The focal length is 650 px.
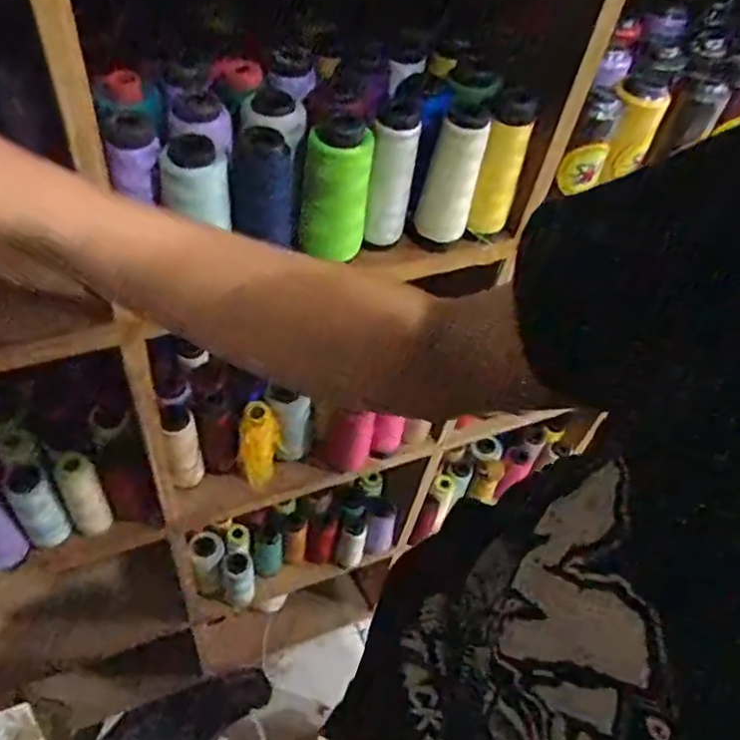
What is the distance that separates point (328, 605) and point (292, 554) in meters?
0.38

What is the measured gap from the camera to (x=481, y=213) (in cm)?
55.4

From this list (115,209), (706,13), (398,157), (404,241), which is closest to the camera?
(115,209)

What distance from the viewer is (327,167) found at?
1.484ft

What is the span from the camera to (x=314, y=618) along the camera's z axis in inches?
51.54

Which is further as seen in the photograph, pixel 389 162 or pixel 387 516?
pixel 387 516

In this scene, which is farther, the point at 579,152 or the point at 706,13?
the point at 706,13

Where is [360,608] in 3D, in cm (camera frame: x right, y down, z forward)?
(-2.2, 49.5, 133.7)

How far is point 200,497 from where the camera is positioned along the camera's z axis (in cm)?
71.2

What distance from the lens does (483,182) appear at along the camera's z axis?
535mm

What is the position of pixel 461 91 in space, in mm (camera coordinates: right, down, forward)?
(67, -209, 511)

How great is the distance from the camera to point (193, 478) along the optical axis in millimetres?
702

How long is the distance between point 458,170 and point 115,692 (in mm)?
1066

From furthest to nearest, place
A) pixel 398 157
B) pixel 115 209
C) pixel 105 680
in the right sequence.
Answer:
pixel 105 680 > pixel 398 157 > pixel 115 209

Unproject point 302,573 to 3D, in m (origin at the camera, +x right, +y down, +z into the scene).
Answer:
(-0.108, 0.323, 1.016)

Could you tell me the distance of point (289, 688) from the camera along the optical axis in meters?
1.23

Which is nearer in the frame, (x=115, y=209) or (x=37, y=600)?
(x=115, y=209)

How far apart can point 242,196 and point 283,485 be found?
1.225 feet

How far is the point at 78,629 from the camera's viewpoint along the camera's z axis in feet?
3.17

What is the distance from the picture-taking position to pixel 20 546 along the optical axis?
640 millimetres

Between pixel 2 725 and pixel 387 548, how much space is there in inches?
24.52

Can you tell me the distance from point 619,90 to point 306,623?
110.8 cm

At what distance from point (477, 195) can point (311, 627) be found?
1.02 meters
